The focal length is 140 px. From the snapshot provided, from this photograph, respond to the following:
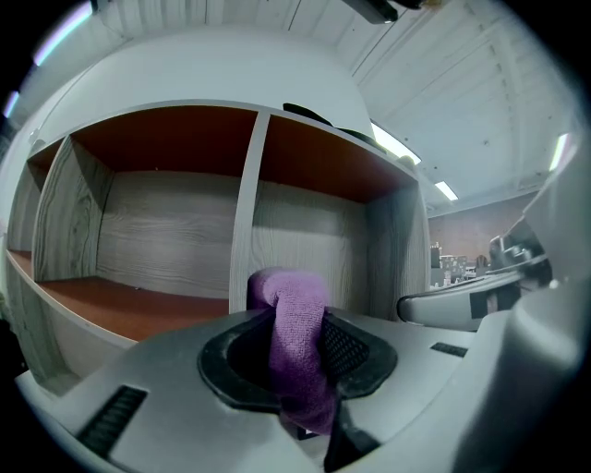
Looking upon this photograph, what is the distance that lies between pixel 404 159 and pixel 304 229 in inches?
9.37

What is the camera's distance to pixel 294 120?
4.56 inches

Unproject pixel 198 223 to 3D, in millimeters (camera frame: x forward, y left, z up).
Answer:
(198, 156, 20)

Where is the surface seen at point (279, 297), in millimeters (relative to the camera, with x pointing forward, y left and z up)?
(82, 10, -38)

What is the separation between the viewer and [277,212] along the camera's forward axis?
239 mm

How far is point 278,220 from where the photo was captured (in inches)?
9.37

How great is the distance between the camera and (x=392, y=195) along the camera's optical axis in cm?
23.6

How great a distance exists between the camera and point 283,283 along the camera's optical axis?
0.09m

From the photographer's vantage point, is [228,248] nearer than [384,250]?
Yes

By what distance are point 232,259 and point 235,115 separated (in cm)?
13.8

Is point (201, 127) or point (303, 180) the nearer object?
point (201, 127)

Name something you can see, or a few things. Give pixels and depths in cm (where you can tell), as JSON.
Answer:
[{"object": "upright divider", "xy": [245, 203], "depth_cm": 9.2}, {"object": "grey wood-grain back panel", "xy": [162, 231]}, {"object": "reddish-brown board", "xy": [128, 312]}, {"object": "shelf", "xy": [396, 241], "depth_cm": 22.4}, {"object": "purple cloth", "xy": [294, 310], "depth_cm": 7.2}]

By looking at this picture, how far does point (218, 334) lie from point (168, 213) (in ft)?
0.76

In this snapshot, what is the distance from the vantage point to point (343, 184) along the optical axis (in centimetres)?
23.4

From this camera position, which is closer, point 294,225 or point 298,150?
point 298,150

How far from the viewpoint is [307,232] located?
0.828 ft

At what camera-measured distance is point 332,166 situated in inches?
7.38

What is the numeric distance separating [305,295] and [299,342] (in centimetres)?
3.1
